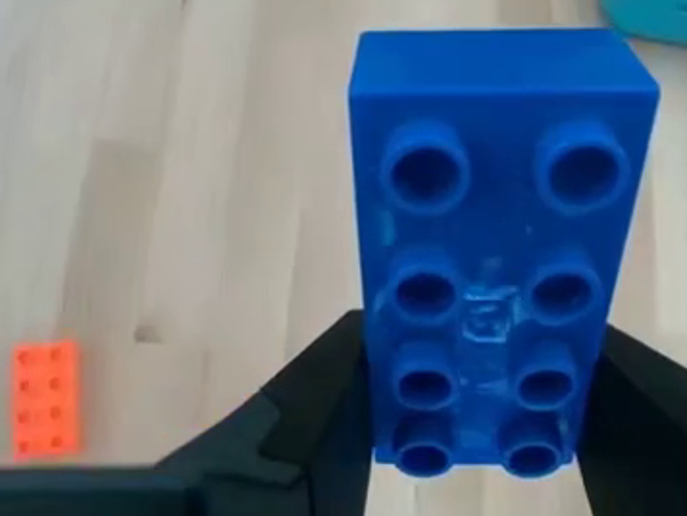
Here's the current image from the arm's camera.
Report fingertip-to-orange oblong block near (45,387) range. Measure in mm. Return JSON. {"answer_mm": 328}
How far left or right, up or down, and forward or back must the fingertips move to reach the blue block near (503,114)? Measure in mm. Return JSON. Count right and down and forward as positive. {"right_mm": 1, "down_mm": -46, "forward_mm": -29}
